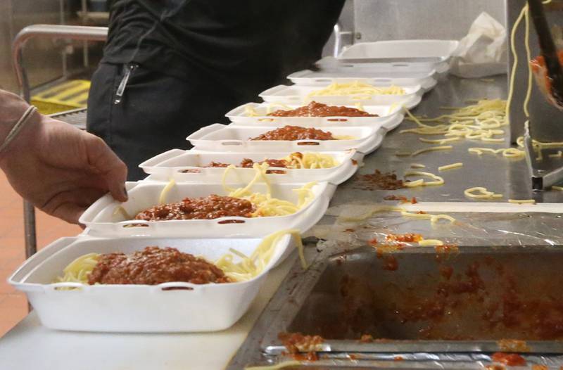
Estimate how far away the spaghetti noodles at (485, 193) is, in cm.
190.8
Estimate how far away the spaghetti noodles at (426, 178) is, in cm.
201.0
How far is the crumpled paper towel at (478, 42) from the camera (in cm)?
385.0
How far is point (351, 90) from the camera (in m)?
2.90
